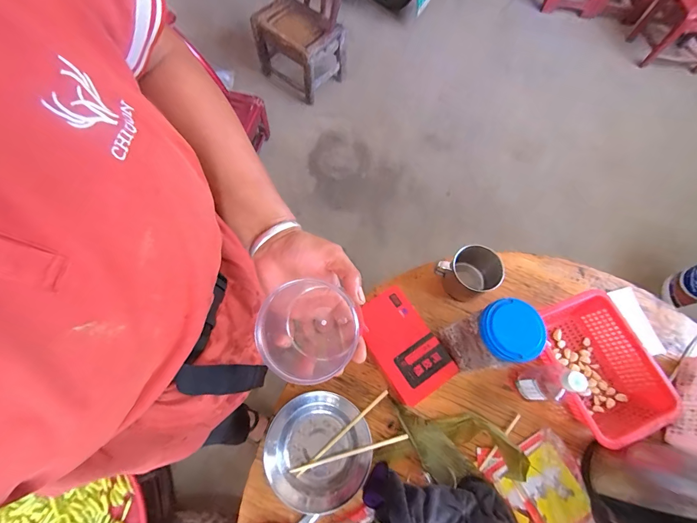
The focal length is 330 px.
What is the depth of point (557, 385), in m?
0.57
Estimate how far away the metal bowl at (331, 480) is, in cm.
60.6
